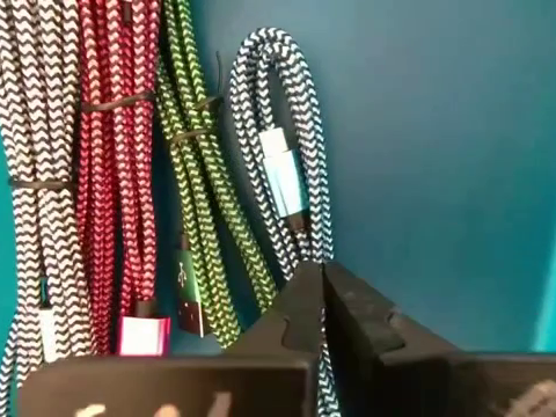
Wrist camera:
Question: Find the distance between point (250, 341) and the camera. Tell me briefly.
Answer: The camera is 6.2 cm from point (250, 341).

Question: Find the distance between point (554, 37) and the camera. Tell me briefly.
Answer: The camera is 10.4 cm from point (554, 37).

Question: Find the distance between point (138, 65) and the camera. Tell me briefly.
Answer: The camera is 10.5 cm from point (138, 65).

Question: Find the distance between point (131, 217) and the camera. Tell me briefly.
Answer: The camera is 11.1 cm from point (131, 217).

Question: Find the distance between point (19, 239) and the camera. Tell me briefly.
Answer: The camera is 11.0 cm from point (19, 239).

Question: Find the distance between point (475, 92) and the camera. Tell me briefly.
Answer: The camera is 10.9 cm from point (475, 92).

